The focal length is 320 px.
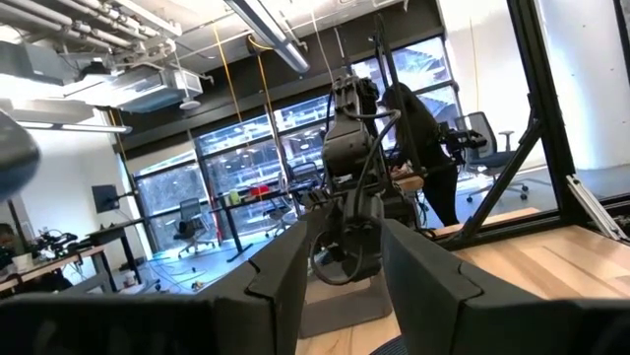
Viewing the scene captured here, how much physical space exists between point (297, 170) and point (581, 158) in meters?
3.520

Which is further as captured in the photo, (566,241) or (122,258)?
(122,258)

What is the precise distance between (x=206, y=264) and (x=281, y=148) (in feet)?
6.551

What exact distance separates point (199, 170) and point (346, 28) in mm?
3092

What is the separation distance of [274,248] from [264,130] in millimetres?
4946

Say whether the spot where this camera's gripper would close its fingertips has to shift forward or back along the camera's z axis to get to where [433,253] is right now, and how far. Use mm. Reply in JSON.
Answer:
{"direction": "back", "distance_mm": 31}

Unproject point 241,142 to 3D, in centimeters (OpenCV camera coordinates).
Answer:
(-117.6, -59.6, 496.1)

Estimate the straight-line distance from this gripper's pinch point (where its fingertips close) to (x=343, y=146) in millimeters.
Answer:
349

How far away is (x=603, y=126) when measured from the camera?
3317 millimetres

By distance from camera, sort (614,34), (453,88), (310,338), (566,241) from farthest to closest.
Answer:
(453,88), (614,34), (566,241), (310,338)

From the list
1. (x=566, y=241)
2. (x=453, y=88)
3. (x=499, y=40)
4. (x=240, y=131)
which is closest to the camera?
(x=566, y=241)

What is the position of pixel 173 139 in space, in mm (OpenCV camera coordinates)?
(-2318, -667, 5130)

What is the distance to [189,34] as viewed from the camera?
13.045 feet

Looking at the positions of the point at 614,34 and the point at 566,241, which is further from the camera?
the point at 614,34

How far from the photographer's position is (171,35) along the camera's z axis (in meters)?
3.799

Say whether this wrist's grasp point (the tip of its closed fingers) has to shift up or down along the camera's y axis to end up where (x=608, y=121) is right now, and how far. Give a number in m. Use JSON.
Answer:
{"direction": "up", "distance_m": 0.632}

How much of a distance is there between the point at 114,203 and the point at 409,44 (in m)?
4.281

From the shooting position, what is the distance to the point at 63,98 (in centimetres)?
422.5

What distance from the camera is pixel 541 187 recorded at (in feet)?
10.530

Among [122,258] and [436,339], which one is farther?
[122,258]

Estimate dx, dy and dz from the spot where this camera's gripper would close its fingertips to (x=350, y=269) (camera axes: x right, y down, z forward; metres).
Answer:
(0.044, 0.123, 0.400)

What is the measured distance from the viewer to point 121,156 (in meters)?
5.106

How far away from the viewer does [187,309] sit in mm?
35

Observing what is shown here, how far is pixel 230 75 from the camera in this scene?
192.82 inches

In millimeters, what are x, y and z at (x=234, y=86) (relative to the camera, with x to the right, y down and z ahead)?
(-1271, -1455, 4901)

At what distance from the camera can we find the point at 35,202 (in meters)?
3.616

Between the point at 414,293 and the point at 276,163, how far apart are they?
192.20 inches
